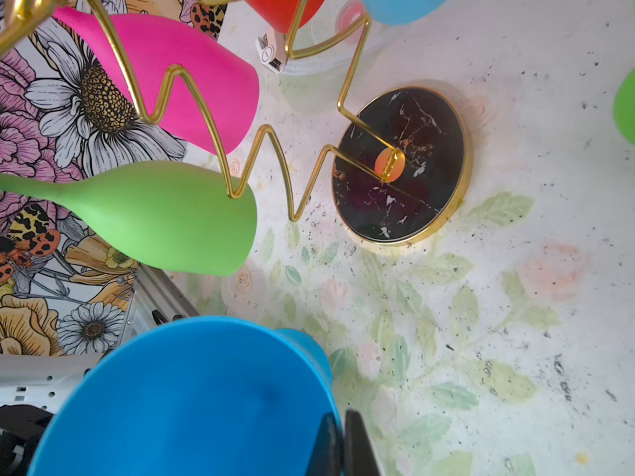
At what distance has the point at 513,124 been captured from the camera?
27.3 cm

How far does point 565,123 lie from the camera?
24.7 cm

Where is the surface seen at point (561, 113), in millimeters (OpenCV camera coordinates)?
(202, -95, 250)

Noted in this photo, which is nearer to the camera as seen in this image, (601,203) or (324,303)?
(601,203)

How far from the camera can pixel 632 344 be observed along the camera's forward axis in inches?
8.05

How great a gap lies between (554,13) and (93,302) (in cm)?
87.0

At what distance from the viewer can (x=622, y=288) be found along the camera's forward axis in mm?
212

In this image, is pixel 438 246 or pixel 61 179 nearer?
pixel 438 246

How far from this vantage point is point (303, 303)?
412 millimetres

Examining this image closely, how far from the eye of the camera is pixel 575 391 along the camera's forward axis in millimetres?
222

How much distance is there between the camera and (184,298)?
605 mm

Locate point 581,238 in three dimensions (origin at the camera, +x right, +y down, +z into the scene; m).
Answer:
(0.204, 0.000, 0.231)

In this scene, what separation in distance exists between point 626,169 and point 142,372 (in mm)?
317

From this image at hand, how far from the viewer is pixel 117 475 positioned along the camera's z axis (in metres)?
0.103

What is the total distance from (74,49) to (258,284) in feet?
1.562

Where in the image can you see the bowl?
(190,420)

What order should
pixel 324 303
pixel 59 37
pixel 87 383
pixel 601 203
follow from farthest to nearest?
pixel 59 37
pixel 324 303
pixel 601 203
pixel 87 383

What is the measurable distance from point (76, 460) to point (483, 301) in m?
0.279
